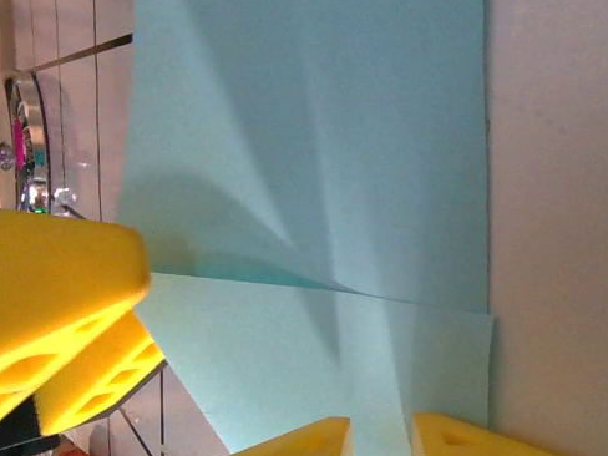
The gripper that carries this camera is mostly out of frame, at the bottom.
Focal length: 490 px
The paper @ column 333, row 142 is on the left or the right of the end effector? Pretty sure it's left.
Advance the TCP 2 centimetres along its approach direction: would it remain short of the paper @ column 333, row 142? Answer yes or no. yes
